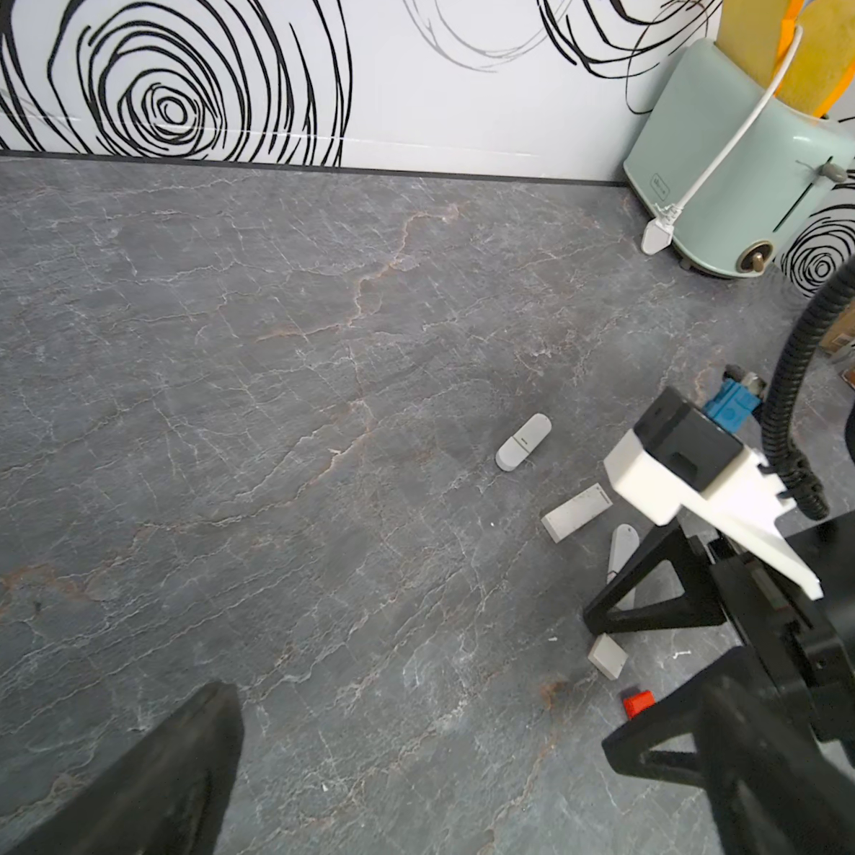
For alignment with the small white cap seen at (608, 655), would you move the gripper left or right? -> Should be right.
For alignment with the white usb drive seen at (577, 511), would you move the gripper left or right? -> Should be right.
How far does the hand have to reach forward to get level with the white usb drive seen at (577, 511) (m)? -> 0.207 m forward.
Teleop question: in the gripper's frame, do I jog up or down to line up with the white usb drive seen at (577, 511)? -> Go down.
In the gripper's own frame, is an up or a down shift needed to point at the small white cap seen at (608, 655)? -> It's down in the gripper's frame.
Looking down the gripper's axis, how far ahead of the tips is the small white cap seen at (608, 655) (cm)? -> The small white cap seen at (608, 655): 13.7 cm.
